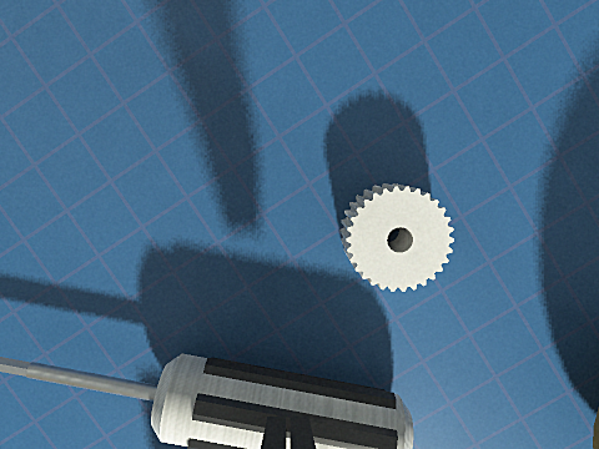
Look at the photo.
- the gear at (408, 247) depth estimate: 4.4 inches
- the surface at (11, 408) depth from viewpoint: 5.1 inches
- sensor-to-surface at (514, 170) distance: 4.9 inches
- the screwdriver at (243, 403) ↔ the gear at (408, 247) distance: 2.1 inches
- spatial distance the surface at (11, 408) to the surface at (187, 61): 4.2 inches
- depth at the screwdriver at (243, 403): 4.3 inches
